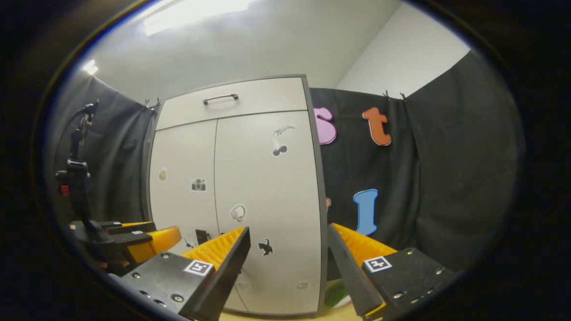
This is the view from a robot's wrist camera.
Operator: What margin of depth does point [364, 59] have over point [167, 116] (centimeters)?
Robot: Point [364, 59] sits 89.9 centimeters further back.
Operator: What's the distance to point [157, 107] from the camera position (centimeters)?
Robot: Somewhere near 76.3 centimeters.
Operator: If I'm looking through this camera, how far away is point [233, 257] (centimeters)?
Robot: Somewhere near 8.7 centimeters.
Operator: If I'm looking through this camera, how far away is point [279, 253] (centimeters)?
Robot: Roughly 31.8 centimeters from the viewpoint.
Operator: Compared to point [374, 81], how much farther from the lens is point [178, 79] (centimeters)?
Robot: by 26.6 centimeters
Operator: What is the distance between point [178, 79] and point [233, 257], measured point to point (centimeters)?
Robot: 244.6 centimeters
